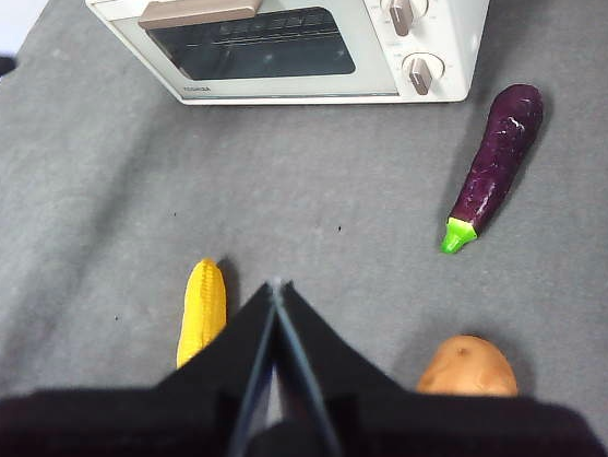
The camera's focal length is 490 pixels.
If the eggplant and the handle exchange spots in this image, where does the eggplant sit relative to the handle, left or right? left
Scanning the photo from the right edge inward, does the handle show up later than the eggplant? yes
Pushing a blind up over this picture from the bottom, which disappears first: the handle or the eggplant? the eggplant
